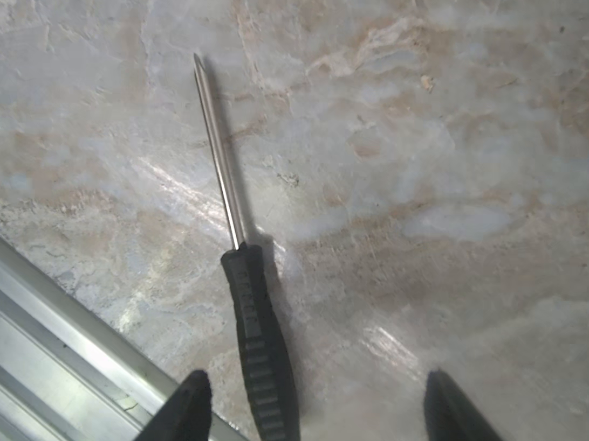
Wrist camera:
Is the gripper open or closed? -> The gripper is open.
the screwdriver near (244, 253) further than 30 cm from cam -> no
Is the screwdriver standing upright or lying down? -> Lying down.
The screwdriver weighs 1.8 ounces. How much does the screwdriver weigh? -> 1.8 ounces.
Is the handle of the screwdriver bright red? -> No, it's black.
